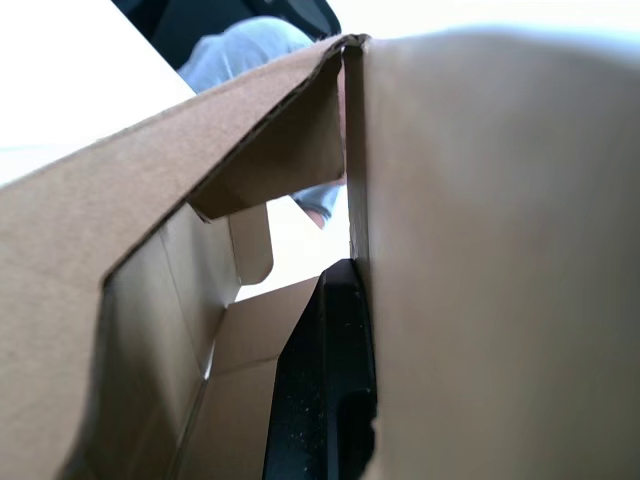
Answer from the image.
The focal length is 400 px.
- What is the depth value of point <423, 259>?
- 6.3 cm
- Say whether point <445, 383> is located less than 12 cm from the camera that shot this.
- yes
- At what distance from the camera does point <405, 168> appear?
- 6.5 cm
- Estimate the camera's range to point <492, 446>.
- 4.7 cm
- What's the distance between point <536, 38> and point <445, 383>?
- 5.9 cm
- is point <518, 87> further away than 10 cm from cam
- no
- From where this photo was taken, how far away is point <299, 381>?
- 6.3 cm
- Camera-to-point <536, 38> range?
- 6.6 cm
